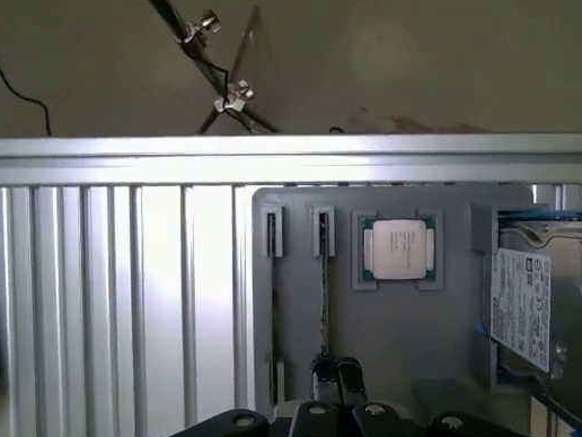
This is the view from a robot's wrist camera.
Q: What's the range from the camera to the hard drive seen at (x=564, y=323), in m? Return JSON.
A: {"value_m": 0.214}
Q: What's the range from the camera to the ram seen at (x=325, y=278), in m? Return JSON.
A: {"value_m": 0.316}
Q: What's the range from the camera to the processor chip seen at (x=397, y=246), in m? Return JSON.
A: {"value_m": 0.312}
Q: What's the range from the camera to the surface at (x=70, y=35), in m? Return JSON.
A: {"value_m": 1.195}
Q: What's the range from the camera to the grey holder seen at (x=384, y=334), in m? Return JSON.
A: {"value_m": 0.325}
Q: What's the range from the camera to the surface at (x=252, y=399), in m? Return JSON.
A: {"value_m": 0.335}
